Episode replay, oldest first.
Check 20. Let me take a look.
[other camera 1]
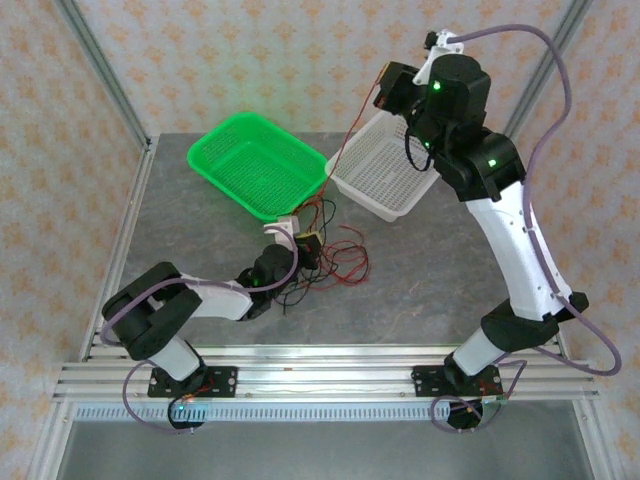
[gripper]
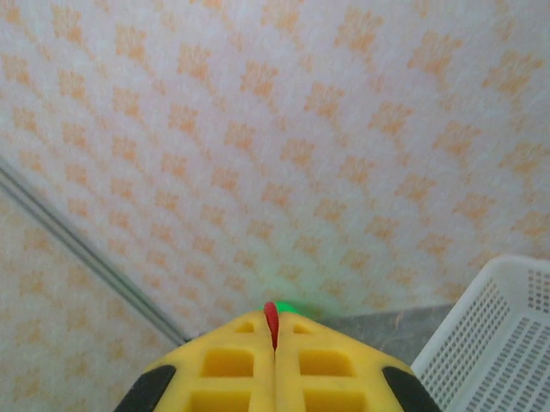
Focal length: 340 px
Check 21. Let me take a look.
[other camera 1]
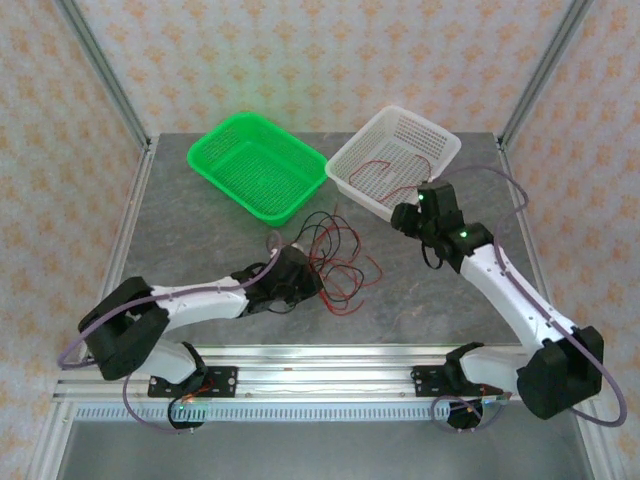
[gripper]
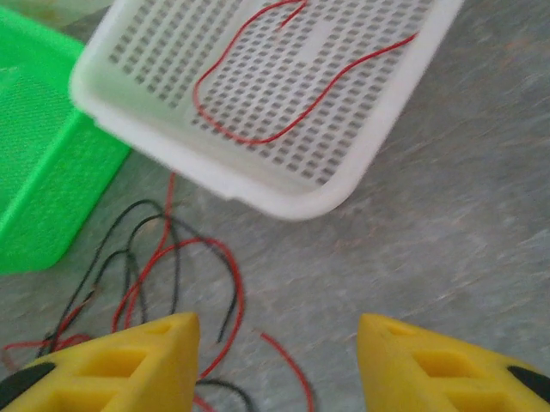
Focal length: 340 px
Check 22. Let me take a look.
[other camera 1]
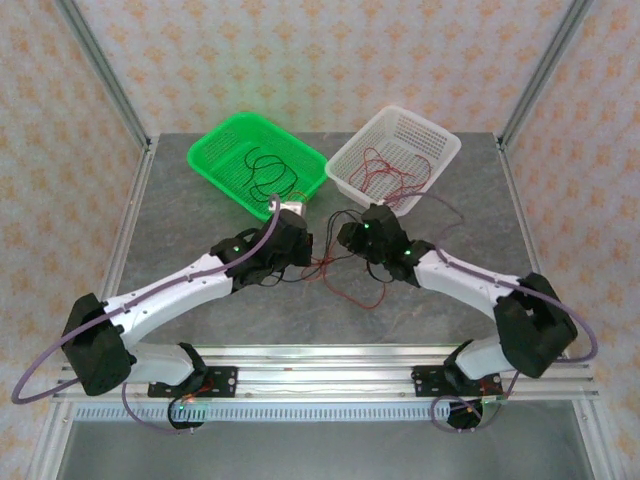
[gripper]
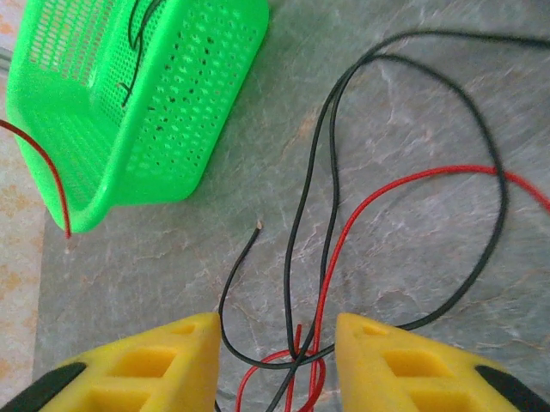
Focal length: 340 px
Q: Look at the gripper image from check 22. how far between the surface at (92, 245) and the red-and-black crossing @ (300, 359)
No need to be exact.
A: Close to 14 inches.
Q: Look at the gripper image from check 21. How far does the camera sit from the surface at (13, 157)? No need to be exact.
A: 18 inches, roughly.
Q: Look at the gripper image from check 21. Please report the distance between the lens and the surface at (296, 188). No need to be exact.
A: About 11 inches.
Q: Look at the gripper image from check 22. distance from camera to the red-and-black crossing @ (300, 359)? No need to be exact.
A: Around 8 inches.
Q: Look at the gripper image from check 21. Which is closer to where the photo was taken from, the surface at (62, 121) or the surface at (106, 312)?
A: That's the surface at (106, 312).
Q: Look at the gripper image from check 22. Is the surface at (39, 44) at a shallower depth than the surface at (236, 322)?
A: no
